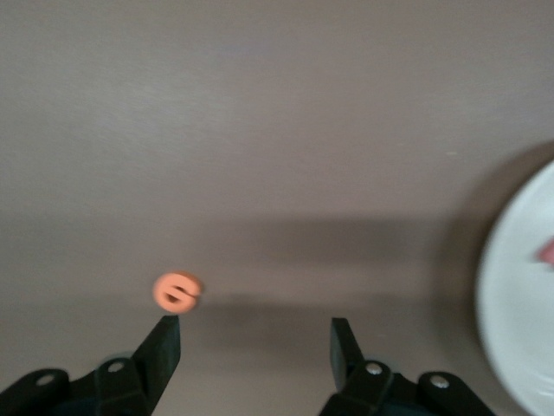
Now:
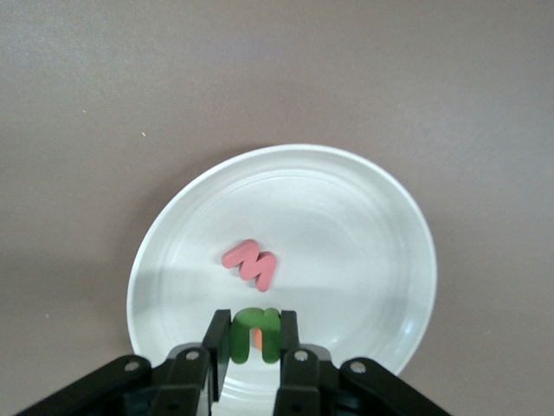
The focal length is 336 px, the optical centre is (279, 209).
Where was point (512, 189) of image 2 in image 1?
out of view
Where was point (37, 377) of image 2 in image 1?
hidden
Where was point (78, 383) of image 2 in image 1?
on the gripper
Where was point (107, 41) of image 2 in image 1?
[414, 80]
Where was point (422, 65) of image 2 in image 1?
out of view
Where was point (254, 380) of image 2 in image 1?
out of view
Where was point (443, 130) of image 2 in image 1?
out of view
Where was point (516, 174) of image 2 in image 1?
out of view
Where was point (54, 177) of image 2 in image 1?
[380, 208]
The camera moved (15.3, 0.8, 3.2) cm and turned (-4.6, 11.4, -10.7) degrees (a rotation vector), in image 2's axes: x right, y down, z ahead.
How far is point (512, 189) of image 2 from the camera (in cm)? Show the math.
In image 1: out of view, so can't triangulate
Depth ≈ 25.4 cm
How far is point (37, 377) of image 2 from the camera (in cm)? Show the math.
In image 1: hidden, so can't triangulate
Depth ≈ 21.5 cm
